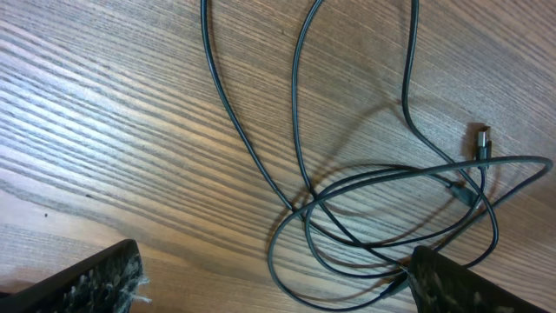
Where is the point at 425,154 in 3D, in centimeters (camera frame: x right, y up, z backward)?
(11.5, 0.2, -22.0)

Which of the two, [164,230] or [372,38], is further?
[164,230]

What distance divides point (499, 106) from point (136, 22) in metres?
0.251

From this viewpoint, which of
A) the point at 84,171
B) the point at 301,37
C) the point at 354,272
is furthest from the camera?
the point at 354,272

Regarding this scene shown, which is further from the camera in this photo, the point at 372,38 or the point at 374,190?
the point at 374,190

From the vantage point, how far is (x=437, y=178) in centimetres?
23.3

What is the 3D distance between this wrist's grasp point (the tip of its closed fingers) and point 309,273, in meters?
0.197

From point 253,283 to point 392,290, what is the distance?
0.148 metres

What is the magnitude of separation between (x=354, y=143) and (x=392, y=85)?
0.047 m

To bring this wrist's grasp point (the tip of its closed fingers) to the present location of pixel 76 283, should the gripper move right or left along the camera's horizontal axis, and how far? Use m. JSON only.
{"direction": "left", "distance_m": 0.047}

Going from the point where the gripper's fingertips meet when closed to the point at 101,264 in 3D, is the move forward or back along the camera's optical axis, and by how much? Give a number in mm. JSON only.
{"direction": "back", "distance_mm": 21}

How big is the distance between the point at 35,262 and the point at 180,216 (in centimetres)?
13.1

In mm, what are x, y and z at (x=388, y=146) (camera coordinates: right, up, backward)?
(83, 8, -213)

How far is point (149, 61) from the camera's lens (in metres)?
0.168

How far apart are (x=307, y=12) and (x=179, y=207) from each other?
0.165 meters

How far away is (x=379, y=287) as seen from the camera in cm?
29.5

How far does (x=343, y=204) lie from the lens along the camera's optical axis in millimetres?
236

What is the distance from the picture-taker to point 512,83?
0.199m

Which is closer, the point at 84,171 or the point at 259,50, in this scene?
the point at 259,50

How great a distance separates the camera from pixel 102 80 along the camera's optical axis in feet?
0.559

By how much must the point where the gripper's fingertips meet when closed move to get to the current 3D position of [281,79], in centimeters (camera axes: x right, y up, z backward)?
(0.2, 8.4, -8.6)

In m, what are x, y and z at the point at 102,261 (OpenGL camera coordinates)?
(-0.047, -0.028, -0.075)

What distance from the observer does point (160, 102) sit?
180mm

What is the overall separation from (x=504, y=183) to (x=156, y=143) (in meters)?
0.287

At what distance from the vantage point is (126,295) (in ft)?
0.286

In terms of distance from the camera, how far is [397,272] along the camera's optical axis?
0.286m

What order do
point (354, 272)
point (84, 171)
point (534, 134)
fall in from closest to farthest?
point (84, 171) < point (534, 134) < point (354, 272)
